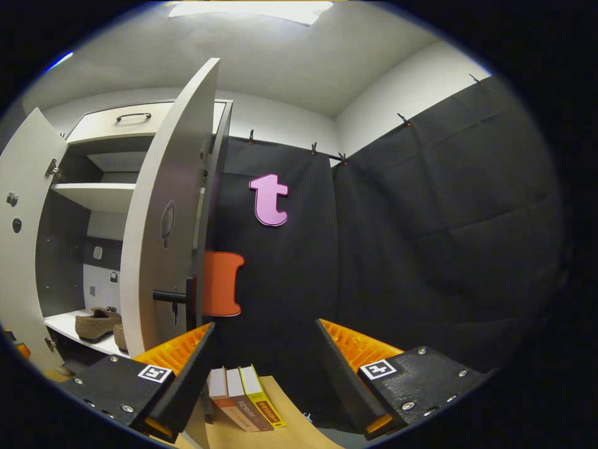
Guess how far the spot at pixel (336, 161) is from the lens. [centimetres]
111 cm.
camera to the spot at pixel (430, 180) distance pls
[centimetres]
57 cm.
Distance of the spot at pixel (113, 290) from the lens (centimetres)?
42 cm.
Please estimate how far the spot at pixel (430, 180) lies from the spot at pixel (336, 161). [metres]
0.64 m.
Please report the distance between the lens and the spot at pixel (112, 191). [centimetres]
30 cm.
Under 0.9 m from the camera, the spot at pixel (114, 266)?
Yes.
